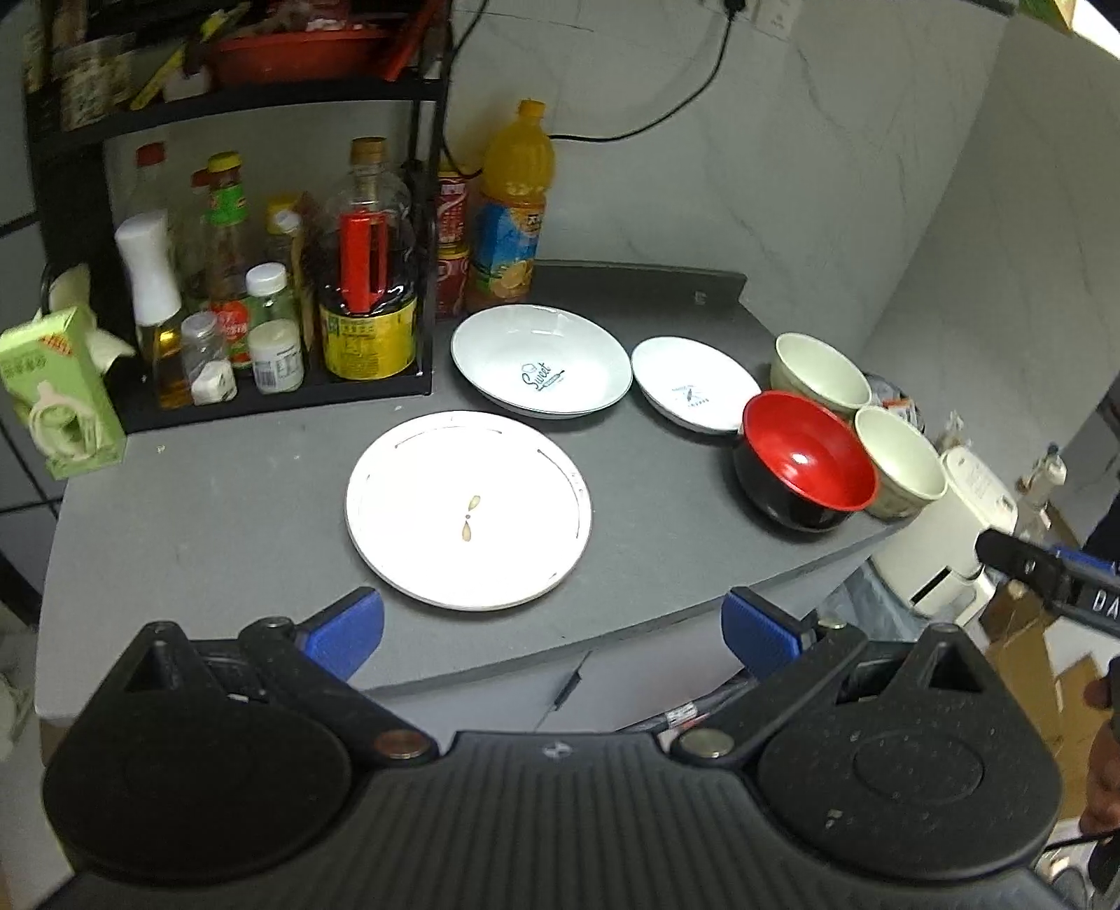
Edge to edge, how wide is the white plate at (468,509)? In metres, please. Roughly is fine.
It's about 0.20 m across.
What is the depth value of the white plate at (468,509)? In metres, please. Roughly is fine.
Roughly 0.44 m from the viewpoint.
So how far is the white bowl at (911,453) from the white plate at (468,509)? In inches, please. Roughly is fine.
Looks like 22 in.
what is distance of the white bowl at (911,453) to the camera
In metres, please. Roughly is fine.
Roughly 0.57 m from the viewpoint.
